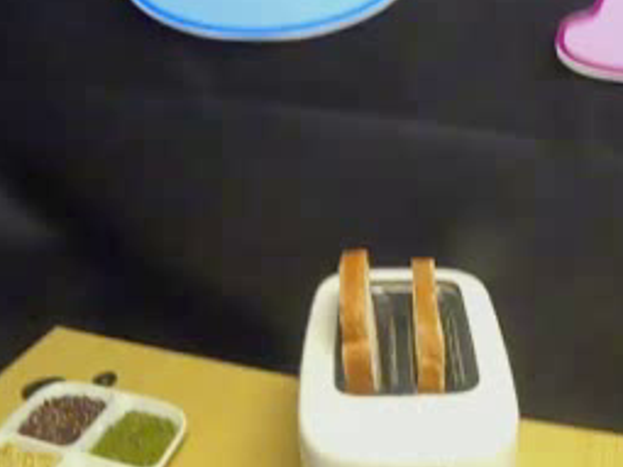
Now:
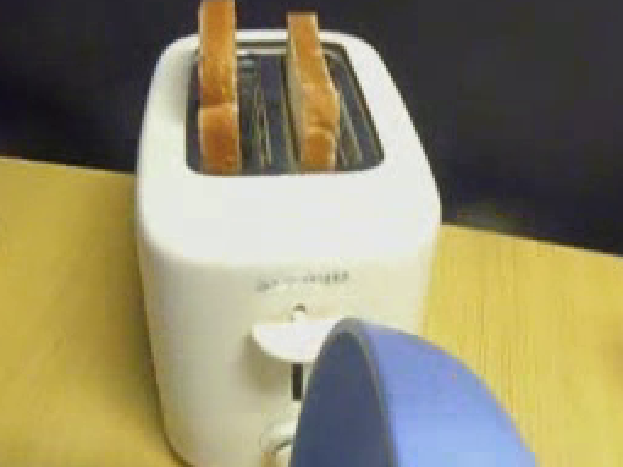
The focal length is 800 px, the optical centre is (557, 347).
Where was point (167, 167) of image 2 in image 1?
[320, 387]
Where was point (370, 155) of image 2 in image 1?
[470, 378]
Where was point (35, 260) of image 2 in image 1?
[220, 446]
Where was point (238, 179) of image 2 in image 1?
[372, 398]
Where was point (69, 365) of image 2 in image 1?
out of view
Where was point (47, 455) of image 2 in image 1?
out of view
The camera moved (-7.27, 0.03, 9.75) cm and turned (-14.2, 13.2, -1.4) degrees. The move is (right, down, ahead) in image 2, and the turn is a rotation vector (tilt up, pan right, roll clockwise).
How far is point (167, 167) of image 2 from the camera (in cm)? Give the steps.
Same point in image 1: (320, 387)
Lens distortion: too large to triangulate
Depth ≈ 27.6 cm
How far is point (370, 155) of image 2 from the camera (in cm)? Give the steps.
Same point in image 1: (470, 378)
Lens distortion: too large to triangulate
Depth ≈ 32.3 cm
